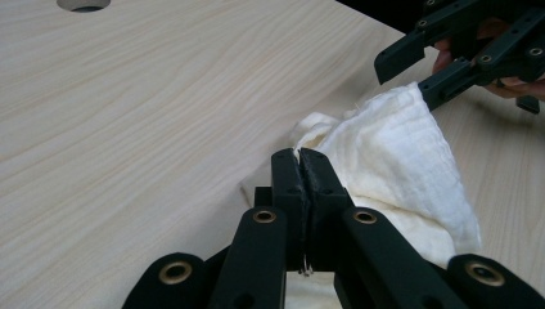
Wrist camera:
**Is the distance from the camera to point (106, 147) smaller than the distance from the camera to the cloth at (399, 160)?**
no

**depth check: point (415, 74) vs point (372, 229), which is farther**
point (415, 74)

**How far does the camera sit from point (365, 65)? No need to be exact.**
30 centimeters

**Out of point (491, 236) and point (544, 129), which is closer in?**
point (491, 236)

